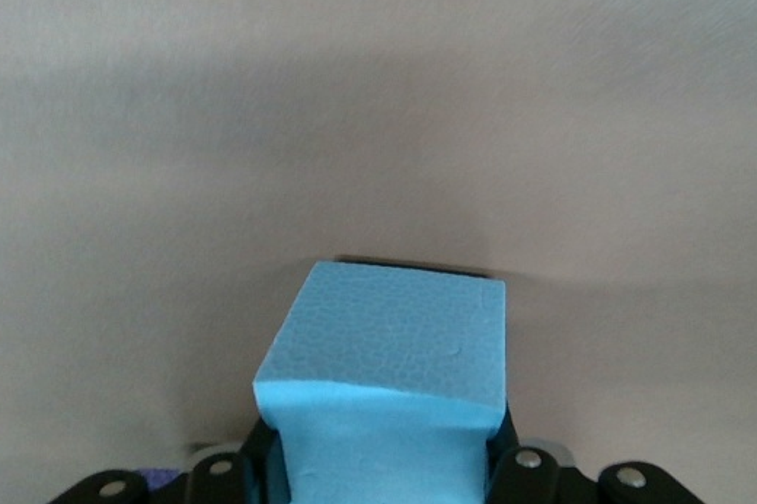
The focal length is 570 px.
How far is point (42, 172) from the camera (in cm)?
18.5
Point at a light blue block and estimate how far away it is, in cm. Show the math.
Pixel: (382, 378)
Edges: (259, 407), (504, 407)
Span in pixels = 504 - 259 = 245 px
Physical span ≈ 5.4 cm
Distance from the camera = focal length * physical span / span in pixels = 570 * 5.4 / 245 = 12.6 cm
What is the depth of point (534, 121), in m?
0.165
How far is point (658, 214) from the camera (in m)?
0.170
